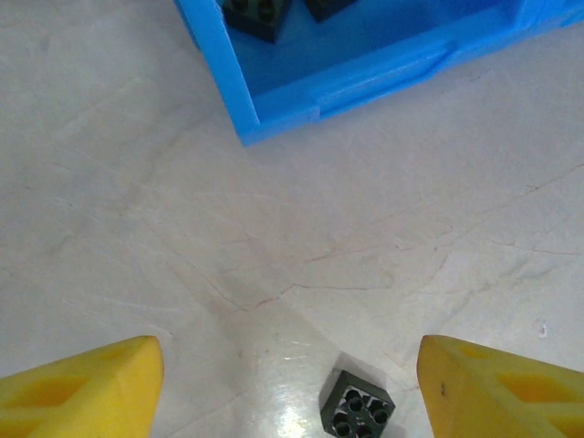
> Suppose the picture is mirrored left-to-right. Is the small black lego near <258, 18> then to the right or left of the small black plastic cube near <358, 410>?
Right
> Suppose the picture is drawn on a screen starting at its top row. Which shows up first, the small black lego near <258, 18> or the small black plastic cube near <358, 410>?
The small black lego
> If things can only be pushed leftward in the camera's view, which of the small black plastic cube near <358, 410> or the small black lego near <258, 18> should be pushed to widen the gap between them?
The small black lego
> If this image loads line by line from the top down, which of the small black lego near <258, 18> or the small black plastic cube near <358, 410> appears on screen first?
The small black lego
